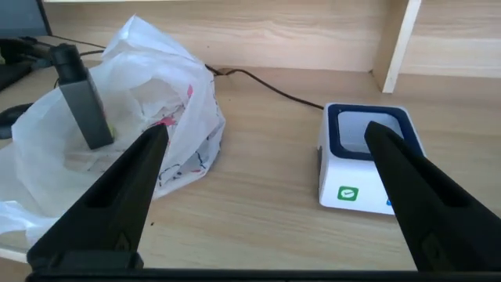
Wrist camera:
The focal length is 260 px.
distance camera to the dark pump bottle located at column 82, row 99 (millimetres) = 307
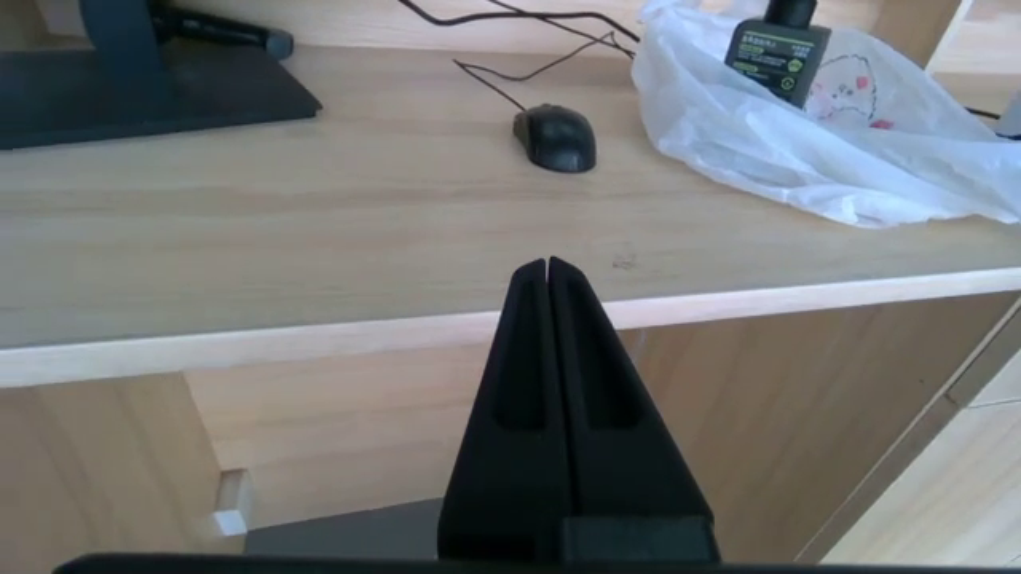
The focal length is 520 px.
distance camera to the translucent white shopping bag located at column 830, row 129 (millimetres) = 341
